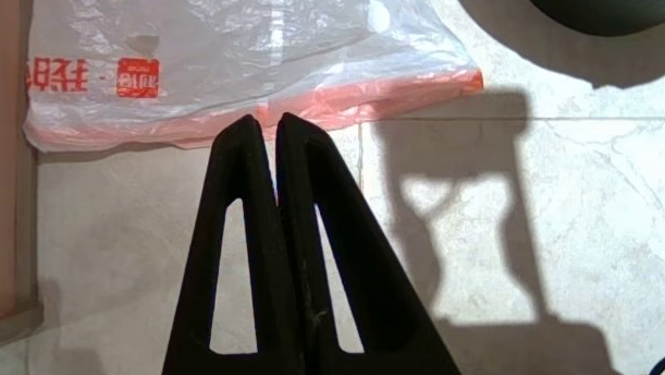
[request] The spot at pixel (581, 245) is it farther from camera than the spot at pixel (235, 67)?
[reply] Yep
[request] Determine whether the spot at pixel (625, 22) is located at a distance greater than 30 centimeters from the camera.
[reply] Yep
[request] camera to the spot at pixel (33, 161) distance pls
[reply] 59.0 centimeters
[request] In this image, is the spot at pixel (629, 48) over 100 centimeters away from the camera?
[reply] Nope
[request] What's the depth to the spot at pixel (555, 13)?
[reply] 72.4 centimeters
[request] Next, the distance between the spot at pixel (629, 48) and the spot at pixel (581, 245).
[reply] 19.8 centimeters
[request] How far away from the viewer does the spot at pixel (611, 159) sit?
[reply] 73.1 centimeters
